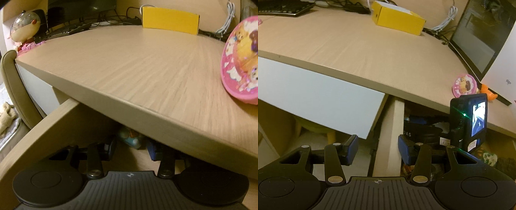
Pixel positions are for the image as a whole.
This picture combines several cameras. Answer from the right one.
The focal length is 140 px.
[request] Let me know the depth of the spot at <378, 9>. A rough figure will do.
[reply] It's roughly 44 centimeters from the lens.
[request] Is the spot at <295, 56> at a shallower depth than the spot at <296, 169>? Return a boolean.
[reply] false
[request] For this image, determine the depth of the spot at <398, 5>. A rough figure will do.
[reply] Depth: 57 centimeters.
[request] Which one's further back, the spot at <392, 136> or the spot at <337, 93>?
[reply] Probably the spot at <337, 93>.
[request] How far is the spot at <306, 68> from me, looking through this camera? A rough figure will do.
[reply] Estimated at 22 centimeters.
[request] How far is the spot at <306, 68> located from the spot at <378, 9>? A rough figure will do.
[reply] The distance is about 37 centimeters.
